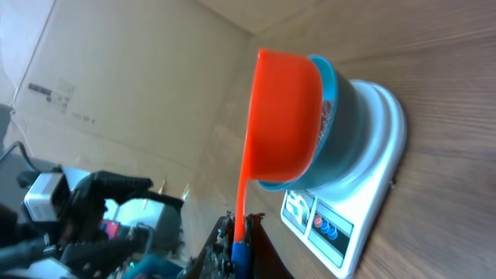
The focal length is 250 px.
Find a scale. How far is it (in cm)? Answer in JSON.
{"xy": [335, 198], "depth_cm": 29.8}
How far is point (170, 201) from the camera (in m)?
1.12
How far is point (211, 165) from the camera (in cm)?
88.3
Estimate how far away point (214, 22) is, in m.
0.97
